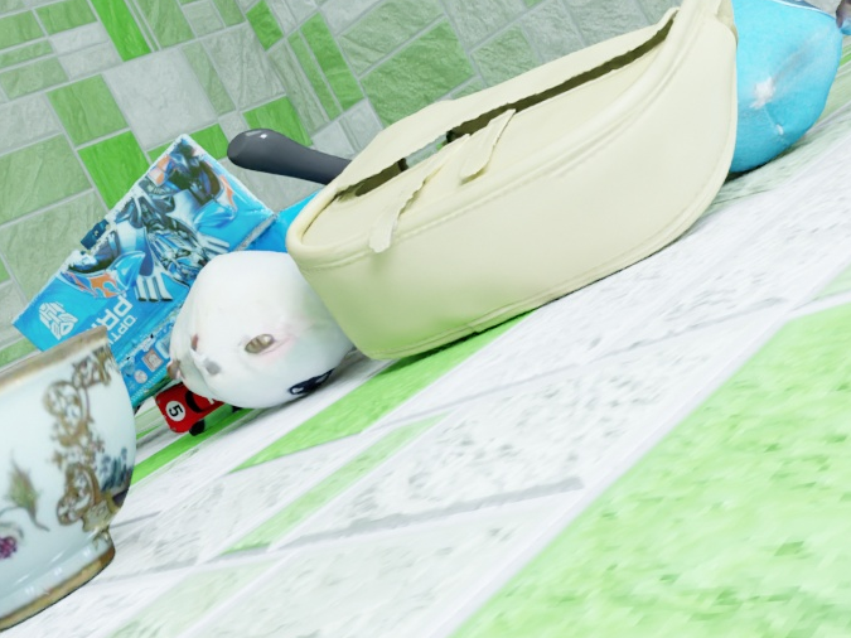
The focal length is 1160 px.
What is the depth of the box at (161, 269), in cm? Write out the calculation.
Edge pixels: (210, 154), (37, 349)
Real size ≈ 19.5 cm
Apparent size = √((210 − 37)² + (349 − 154)²) = 261 px
Depth = focal length × real size ÷ apparent size = 1160 × 19.5 ÷ 261 = 86.7 cm
